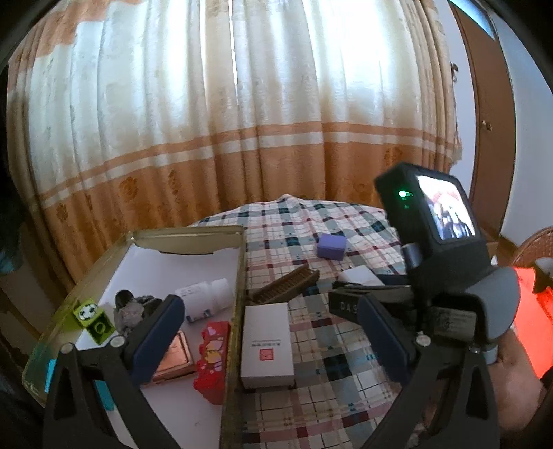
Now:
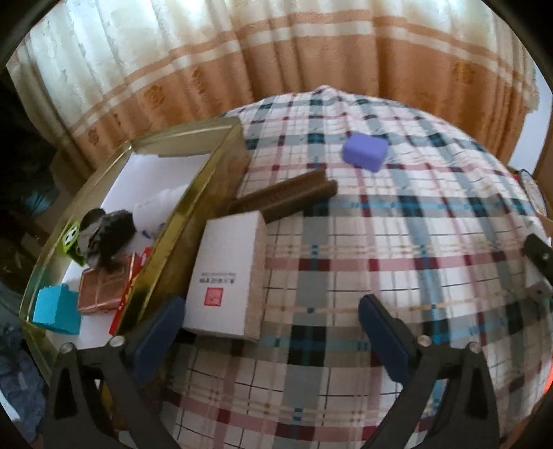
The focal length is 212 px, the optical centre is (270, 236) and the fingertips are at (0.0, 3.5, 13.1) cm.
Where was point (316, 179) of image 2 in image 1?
[305, 272]
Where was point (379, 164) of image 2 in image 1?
[342, 254]
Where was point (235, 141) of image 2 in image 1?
[244, 244]
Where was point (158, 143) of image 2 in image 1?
[159, 240]
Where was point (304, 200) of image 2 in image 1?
[301, 286]
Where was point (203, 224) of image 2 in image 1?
[243, 309]
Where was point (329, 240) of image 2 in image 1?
[325, 307]
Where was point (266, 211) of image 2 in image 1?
[281, 296]
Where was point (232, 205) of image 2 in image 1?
[253, 295]
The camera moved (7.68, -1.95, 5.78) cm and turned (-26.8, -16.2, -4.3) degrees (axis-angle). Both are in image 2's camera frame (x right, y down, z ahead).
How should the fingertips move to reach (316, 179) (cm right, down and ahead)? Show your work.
Same point in image 1: (305, 272)
Lens distortion: small
Without the rotation = (305, 272) rotated by (26.8, 16.2, 4.3) degrees = (375, 174)
Parallax in x = 375 - 316 = 59 px
Pixels from centre = 375 - 270 = 105 px
Depth = (focal length * move right - pixels from centre * move ahead) / parallax = (212 * 7.68 - 105 * 5.78) / 59 = (1628.16 - 606.9) / 59 = 1021.26 / 59 = 17.3 cm
Right of the camera: about 3.9 cm
Down from the camera: about -4.8 cm
From the fingertips = (right, down, depth) - fingertips = (3.9, -4.8, 17.3) - (0.0, 3.5, 13.1) = (3.9, -8.3, 4.2) cm
Between the fingers? no
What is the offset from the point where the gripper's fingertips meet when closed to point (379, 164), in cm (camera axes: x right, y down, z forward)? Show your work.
Same point in image 1: (342, 254)
Lens distortion: too large to triangulate
Depth by eye: about 17.1 cm
Right of the camera: about 10.2 cm
Down from the camera: about -6.7 cm
From the fingertips = (right, down, depth) - fingertips = (10.2, -6.7, 17.1) - (0.0, 3.5, 13.1) = (10.2, -10.2, 4.0) cm
Between the fingers? no
